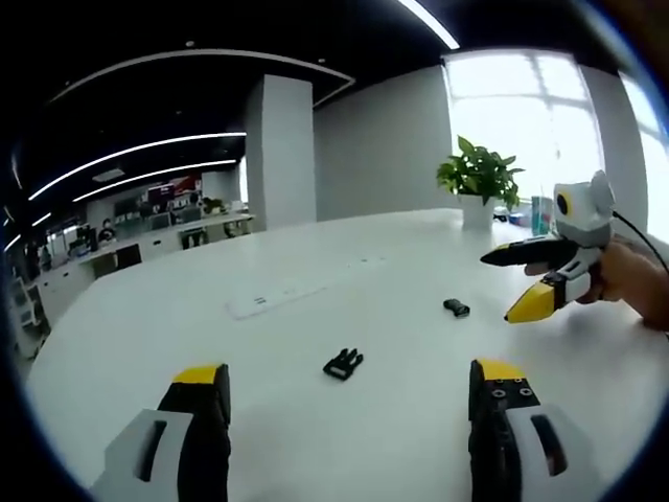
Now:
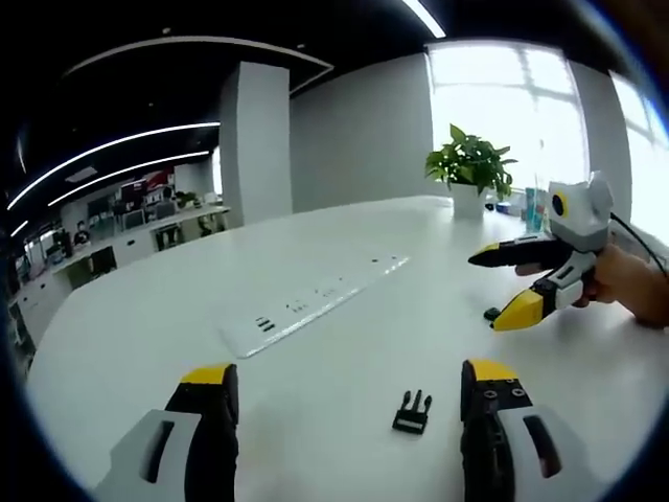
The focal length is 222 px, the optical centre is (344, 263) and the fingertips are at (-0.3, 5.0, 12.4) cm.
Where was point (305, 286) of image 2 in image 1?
[317, 285]
